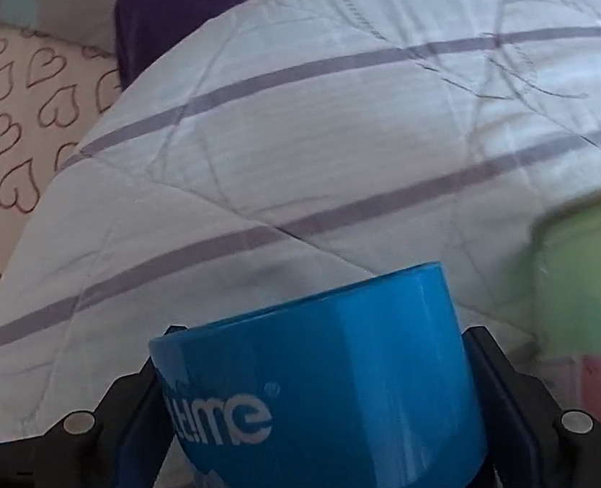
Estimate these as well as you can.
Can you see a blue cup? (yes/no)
Yes.
